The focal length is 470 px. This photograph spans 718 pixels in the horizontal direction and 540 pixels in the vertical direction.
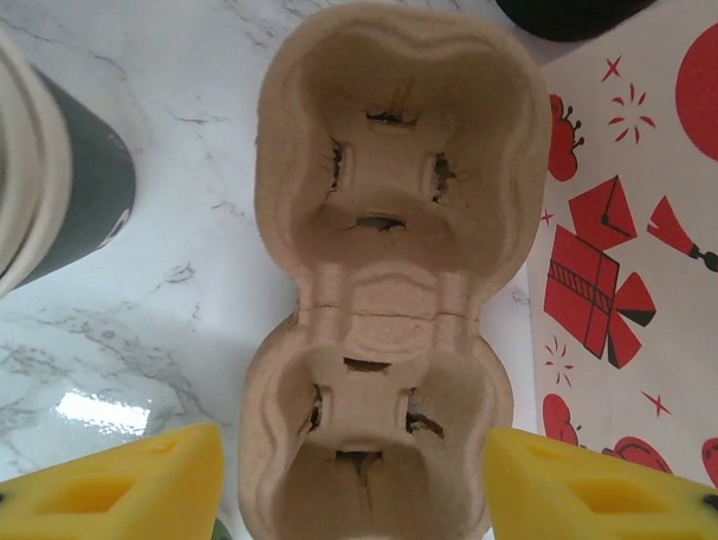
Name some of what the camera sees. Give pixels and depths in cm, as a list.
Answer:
- carrier (375, 289): 16.8 cm

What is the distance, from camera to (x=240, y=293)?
0.223m

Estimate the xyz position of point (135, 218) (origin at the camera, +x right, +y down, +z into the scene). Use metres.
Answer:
(-0.103, -0.024, 0.211)

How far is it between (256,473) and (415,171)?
0.139m

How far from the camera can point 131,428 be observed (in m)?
0.223

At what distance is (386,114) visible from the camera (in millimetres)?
200

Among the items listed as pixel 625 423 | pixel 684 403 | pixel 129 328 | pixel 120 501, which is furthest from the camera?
pixel 129 328

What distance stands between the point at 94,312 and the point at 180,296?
0.040 metres

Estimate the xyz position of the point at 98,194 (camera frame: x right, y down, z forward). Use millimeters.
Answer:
(-84, -24, 147)

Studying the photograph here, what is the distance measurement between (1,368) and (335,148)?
0.184 m

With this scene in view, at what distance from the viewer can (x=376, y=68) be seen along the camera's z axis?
0.559ft

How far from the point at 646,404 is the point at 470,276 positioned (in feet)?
0.267

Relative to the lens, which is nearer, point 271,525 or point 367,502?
point 271,525

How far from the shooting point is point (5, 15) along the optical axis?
19.4 cm

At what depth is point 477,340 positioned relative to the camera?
178 mm

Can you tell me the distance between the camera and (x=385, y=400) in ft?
0.712

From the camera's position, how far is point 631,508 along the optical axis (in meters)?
0.070
